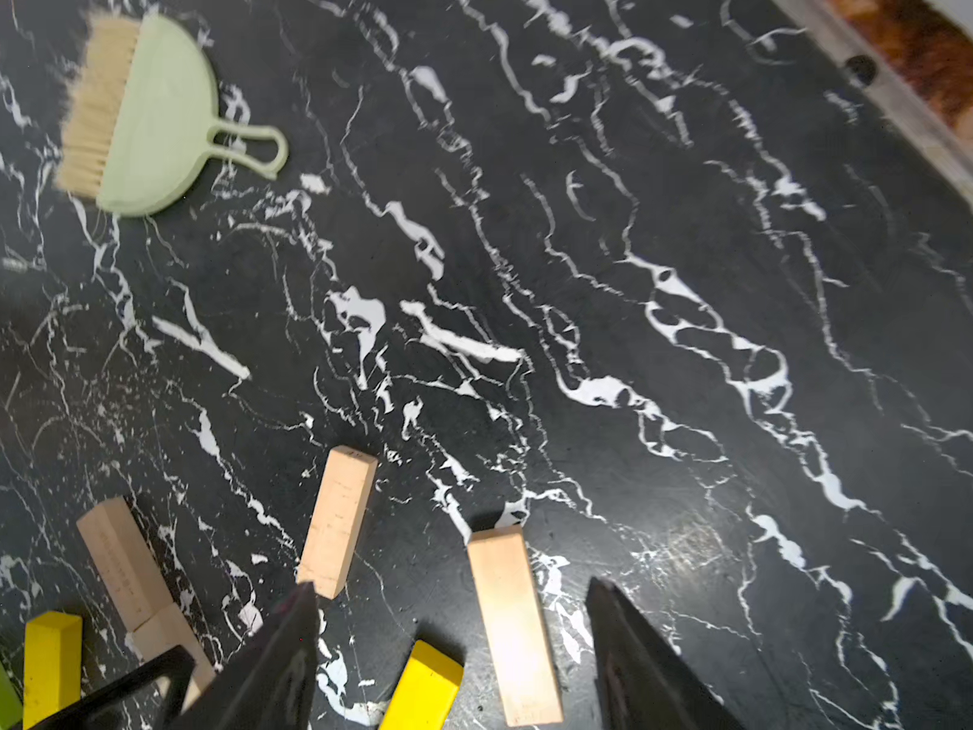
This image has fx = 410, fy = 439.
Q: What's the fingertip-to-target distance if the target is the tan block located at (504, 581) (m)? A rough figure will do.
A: 0.13
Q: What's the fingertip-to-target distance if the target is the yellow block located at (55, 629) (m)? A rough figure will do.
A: 0.33
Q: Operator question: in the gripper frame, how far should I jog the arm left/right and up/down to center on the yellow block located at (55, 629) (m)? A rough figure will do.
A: left by 0.26 / down by 0.17
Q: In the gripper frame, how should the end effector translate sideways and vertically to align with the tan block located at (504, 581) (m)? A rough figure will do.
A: right by 0.02 / down by 0.10
